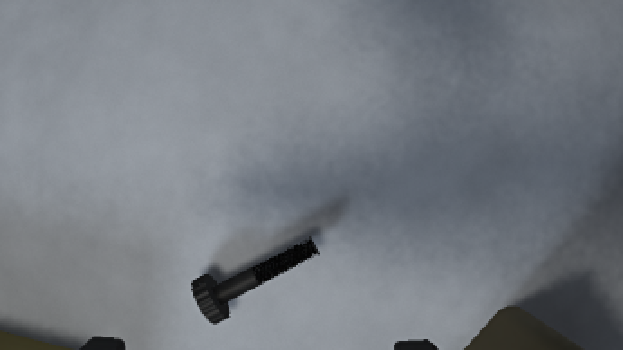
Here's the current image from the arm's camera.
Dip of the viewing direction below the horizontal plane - 87 deg
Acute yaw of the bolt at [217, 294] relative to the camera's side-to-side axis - 28 deg
